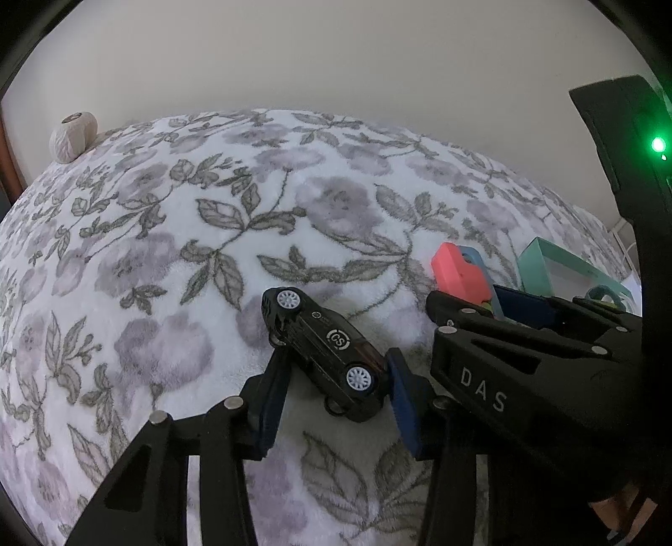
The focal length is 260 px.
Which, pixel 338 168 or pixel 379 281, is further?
pixel 338 168

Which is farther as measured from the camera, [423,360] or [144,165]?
[144,165]

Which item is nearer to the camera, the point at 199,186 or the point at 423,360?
the point at 423,360

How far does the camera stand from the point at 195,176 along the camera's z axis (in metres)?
0.202

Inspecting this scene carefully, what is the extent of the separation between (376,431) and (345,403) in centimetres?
3.1

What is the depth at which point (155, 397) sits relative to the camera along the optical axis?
10.3 centimetres

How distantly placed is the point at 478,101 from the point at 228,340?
419 millimetres

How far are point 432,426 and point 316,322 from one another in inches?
2.41

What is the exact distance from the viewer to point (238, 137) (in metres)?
0.247

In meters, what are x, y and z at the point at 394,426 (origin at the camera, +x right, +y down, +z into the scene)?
(0.029, 0.068, 0.113)

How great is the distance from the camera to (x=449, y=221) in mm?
200

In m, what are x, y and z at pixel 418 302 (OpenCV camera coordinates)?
(0.051, 0.008, 0.153)

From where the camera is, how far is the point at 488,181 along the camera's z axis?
25.8 cm

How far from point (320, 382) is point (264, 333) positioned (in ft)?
0.142

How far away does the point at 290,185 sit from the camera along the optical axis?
0.201 metres

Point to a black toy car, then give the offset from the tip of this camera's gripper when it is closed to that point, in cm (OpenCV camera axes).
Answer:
(326, 353), offset (-0.3, -1.0, -3.2)

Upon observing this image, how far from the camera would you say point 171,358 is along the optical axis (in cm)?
11.6

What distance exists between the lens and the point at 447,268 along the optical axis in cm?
15.0
